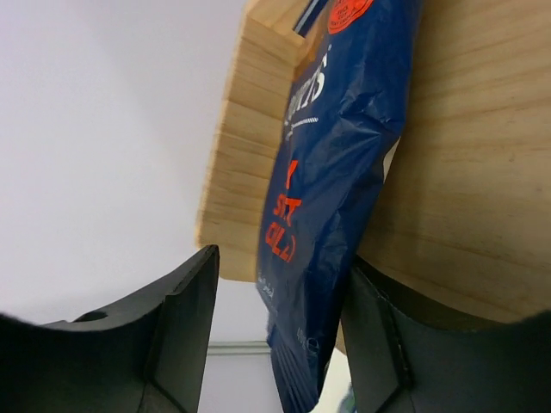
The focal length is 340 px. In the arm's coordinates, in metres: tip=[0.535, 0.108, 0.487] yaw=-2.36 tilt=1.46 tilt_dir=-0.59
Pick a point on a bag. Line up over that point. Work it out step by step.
Bag: pixel (336, 155)
Spot straight below the gripper: (282, 255)
Gap right in the image ≈ 0.044 m
Gap up in the image ≈ 0.025 m
Image right, in the arm's axes = (cos(yaw), sin(yaw)) = (cos(-2.36), sin(-2.36)) = (-0.710, -0.704)
Image up, in the arm's axes = (-sin(yaw), cos(yaw)) = (0.704, -0.710)
Move = gap right · image right + gap up · image up = 0.044 · (-0.710, -0.704) + 0.025 · (0.704, -0.710) = (-0.014, -0.049) m
Target = tip + move = (0.535, 0.108) + (-0.014, -0.049) = (0.521, 0.059) m
Length of the move = √((-0.014)² + (-0.049)²) = 0.051 m
Lined up before the move (within 0.02 m)? 0.051 ≥ 0.02, so no
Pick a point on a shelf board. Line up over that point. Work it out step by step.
Shelf board: pixel (464, 171)
Spot straight below the gripper: (282, 255)
Gap right in the image ≈ 0.067 m
Gap up in the image ≈ 0.018 m
Image right, in the arm's axes = (cos(yaw), sin(yaw)) = (cos(-2.36), sin(-2.36)) = (-0.710, -0.704)
Image up, in the arm's axes = (-sin(yaw), cos(yaw)) = (0.704, -0.710)
Move = gap right · image right + gap up · image up = 0.067 · (-0.710, -0.704) + 0.018 · (0.704, -0.710) = (-0.035, -0.060) m
Target = tip + move = (0.535, 0.108) + (-0.035, -0.060) = (0.500, 0.048) m
Length of the move = √((-0.035)² + (-0.060)²) = 0.069 m
Lined up before the move (within 0.02 m)? 0.069 ≥ 0.02, so no
